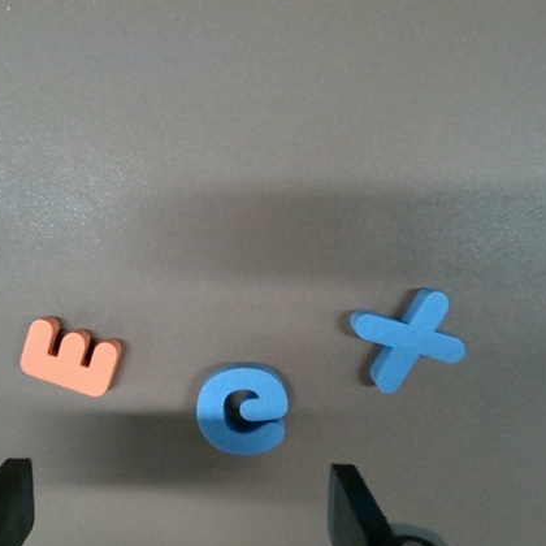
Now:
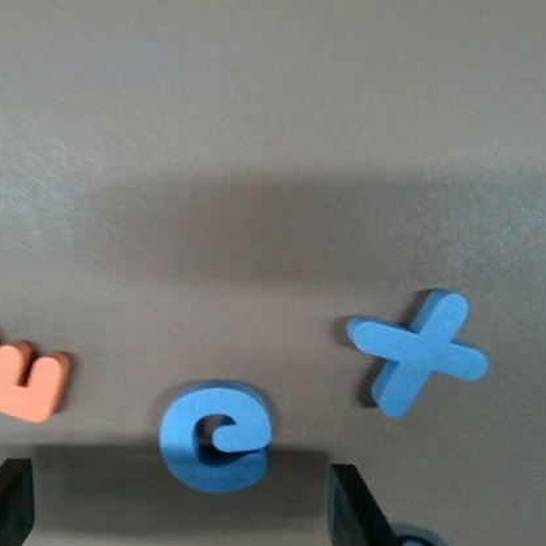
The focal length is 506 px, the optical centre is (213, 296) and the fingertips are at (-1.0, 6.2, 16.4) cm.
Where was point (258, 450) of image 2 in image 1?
[277, 419]
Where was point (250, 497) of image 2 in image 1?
[270, 459]
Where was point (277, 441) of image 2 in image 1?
[292, 412]
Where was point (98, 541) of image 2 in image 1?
[144, 495]
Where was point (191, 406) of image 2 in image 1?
[222, 383]
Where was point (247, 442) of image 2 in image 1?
[268, 413]
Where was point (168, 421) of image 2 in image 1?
[203, 396]
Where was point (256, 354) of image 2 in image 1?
[275, 341]
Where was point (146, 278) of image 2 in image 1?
[185, 278]
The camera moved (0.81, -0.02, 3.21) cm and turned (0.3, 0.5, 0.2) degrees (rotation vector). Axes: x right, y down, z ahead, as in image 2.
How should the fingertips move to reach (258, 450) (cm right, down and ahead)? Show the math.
Same point in image 1: (277, 419)
Lens distortion: small
Without the rotation = (277, 419) rotated by (-0.3, -0.5, -0.2) degrees = (273, 421)
Parallax in y = 421 - 450 = -29 px
Pixels from centre = 421 - 296 = 125 px
Depth = (focal length * move down - pixels from centre * move ahead) / parallax = (506 * (-0.02) - 125 * 3.21) / (-29) = (-10.12 - 401.25) / (-29) = -411.37 / (-29) = 14.2 cm
Right of the camera = (x - centre x) * depth / focal length = (258 - 213) * 14.2 / 506 = 1.3 cm
Down from the camera = (y - centre y) * depth / focal length = (450 - 296) * 14.2 / 506 = 4.3 cm
From the fingertips = (right, down, depth) - fingertips = (1.3, 4.3, 14.2) - (-1.0, 6.2, 16.4) = (2.3, -1.9, -2.2) cm
Between the fingers? no
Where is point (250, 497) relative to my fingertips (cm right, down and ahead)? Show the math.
Same point in image 1: (270, 459)
Lens distortion: small
Without the rotation = (270, 459) rotated by (-0.3, -0.5, -0.2) degrees = (266, 462)
Parallax in y = 462 - 497 = -35 px
Pixels from centre = 462 - 296 = 166 px
Depth = (focal length * move down - pixels from centre * move ahead) / parallax = (506 * (-0.02) - 166 * 3.21) / (-35) = (-10.12 - 532.86) / (-35) = -542.98 / (-35) = 15.5 cm
Right of the camera = (x - centre x) * depth / focal length = (250 - 213) * 15.5 / 506 = 1.1 cm
Down from the camera = (y - centre y) * depth / focal length = (497 - 296) * 15.5 / 506 = 6.2 cm
From the fingertips = (right, down, depth) - fingertips = (1.1, 6.2, 15.5) - (-1.0, 6.2, 16.4) = (2.1, 0.0, -0.9) cm
Between the fingers? maybe
